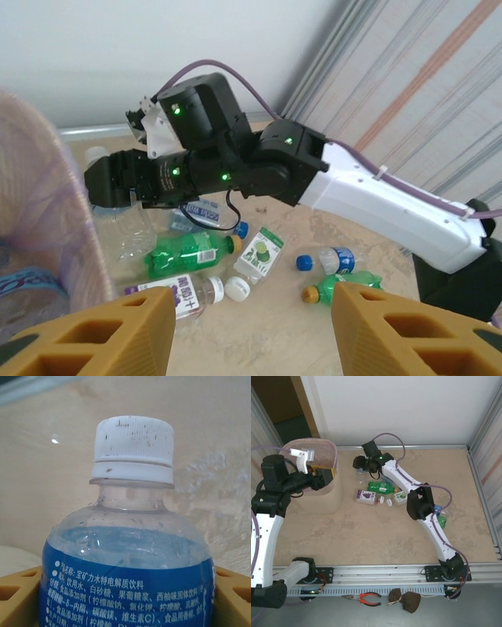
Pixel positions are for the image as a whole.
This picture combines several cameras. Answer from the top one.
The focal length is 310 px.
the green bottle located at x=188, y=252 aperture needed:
6 centimeters.
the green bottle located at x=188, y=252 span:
15 centimeters.
